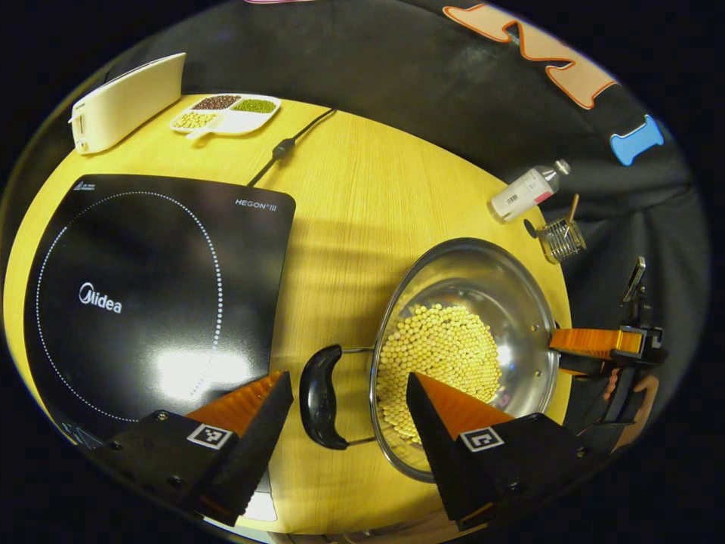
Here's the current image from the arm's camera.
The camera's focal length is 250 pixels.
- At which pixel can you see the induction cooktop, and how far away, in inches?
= (x=154, y=295), 4 inches
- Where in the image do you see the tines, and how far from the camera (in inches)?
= Not found.
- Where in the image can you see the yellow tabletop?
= (x=351, y=227)
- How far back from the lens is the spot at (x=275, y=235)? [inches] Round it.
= 7
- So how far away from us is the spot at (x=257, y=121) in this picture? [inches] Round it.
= 10
